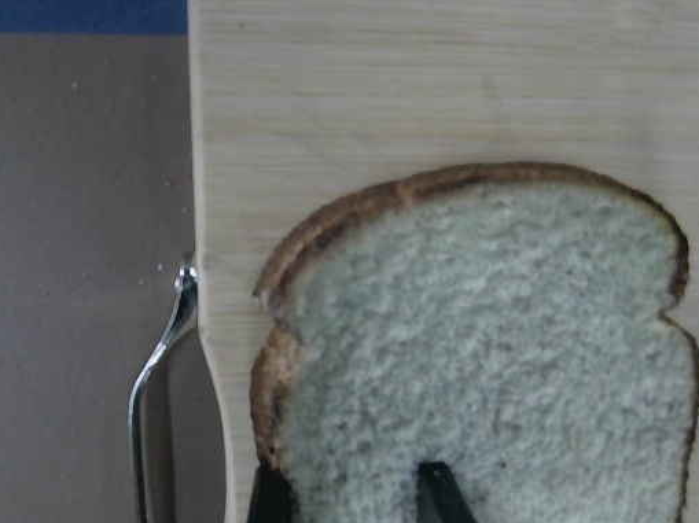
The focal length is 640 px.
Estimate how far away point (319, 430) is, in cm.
13.5
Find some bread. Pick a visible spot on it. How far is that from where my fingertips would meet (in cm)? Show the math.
Where the fingertips would meet: pixel (351, 503), depth ≈ 16.0 cm
Bread: pixel (471, 321), depth ≈ 13.4 cm
Ahead = object depth − fingertip depth = 13.4 − 16.0 = -2.6 cm
Right of the fingertips ≈ 2.3 cm
Down from the fingertips ≈ -4.7 cm
Straight-line distance = √(ahead² + right² + down²) = √((-2.6)² + 2.3² + (-4.7)²) = 5.8 cm
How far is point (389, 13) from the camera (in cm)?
13.1
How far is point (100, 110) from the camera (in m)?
0.142
